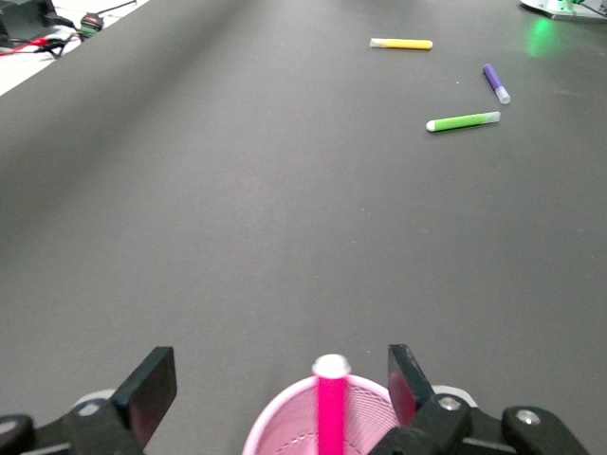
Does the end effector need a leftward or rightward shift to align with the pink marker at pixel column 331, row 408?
right
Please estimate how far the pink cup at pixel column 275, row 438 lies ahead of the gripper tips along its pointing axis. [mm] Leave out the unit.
58
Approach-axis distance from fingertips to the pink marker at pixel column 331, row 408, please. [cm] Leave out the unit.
1.9
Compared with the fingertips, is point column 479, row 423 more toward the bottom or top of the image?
bottom
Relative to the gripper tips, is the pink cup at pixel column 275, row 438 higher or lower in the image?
lower
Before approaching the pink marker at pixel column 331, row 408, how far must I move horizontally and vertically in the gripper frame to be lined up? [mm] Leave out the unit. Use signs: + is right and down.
(23, 29)
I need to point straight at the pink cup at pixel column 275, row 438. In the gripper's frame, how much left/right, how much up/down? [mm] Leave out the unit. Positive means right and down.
(-9, 72)
